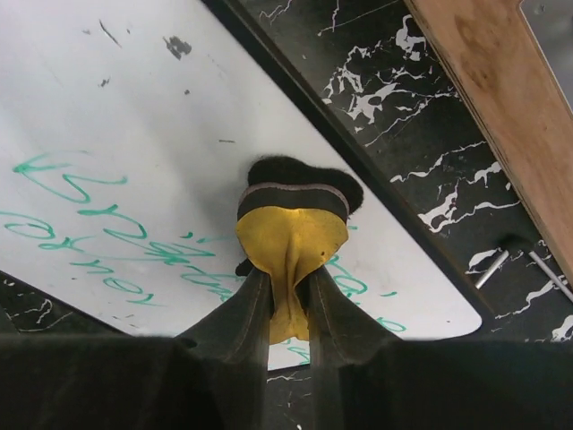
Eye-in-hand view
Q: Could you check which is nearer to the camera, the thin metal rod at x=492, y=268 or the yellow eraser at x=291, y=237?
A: Checking the thin metal rod at x=492, y=268 against the yellow eraser at x=291, y=237, the one with less depth is the yellow eraser.
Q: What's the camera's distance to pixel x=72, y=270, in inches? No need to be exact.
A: From the viewpoint of this photo, pixel x=72, y=270 is 8 inches away.
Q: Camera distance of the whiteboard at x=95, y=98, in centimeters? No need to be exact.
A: The range from the camera to the whiteboard at x=95, y=98 is 12 centimeters.
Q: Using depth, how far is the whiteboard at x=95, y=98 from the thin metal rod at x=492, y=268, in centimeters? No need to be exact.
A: The real-world distance between the whiteboard at x=95, y=98 and the thin metal rod at x=492, y=268 is approximately 31 centimeters.
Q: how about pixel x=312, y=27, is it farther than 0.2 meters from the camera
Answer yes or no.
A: yes
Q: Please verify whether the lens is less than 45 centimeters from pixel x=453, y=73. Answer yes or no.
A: yes
